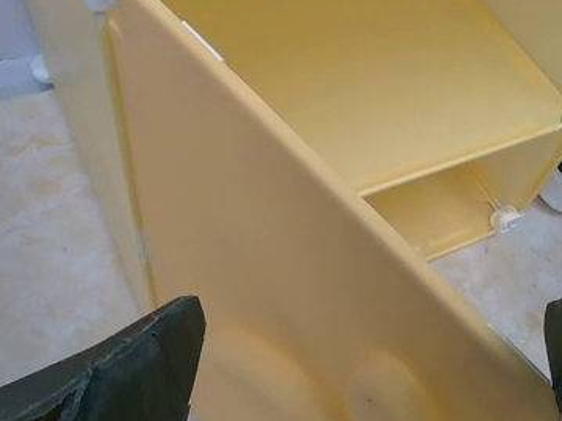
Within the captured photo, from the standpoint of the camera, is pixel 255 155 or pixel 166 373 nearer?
pixel 166 373

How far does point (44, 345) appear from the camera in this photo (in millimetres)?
500

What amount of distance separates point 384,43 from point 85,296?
1.049ft

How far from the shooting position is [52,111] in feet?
2.095

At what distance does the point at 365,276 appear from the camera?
162 millimetres

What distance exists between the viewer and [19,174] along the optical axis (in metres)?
0.593

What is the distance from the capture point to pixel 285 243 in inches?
7.52

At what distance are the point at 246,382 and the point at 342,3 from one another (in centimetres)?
35.4

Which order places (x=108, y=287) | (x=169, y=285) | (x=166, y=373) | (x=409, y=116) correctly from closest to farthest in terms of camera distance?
(x=166, y=373) → (x=169, y=285) → (x=409, y=116) → (x=108, y=287)

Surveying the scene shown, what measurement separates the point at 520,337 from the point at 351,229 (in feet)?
1.417

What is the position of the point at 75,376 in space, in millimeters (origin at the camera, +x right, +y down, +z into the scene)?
(-33, 27, 103)

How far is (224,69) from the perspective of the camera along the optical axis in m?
0.176

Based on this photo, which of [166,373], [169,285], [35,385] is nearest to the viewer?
[35,385]

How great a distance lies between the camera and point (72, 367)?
0.108 meters

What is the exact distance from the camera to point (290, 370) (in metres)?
0.240

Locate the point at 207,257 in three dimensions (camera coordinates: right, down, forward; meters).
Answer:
(-0.029, 0.019, 0.257)

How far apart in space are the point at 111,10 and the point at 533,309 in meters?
0.468

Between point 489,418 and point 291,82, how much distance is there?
0.345 metres

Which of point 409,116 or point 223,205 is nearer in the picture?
point 223,205

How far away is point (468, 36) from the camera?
1.668 feet

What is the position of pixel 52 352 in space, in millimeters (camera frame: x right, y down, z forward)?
(-175, 111, 497)

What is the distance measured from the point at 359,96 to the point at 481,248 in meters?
0.222

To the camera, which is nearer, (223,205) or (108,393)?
(108,393)
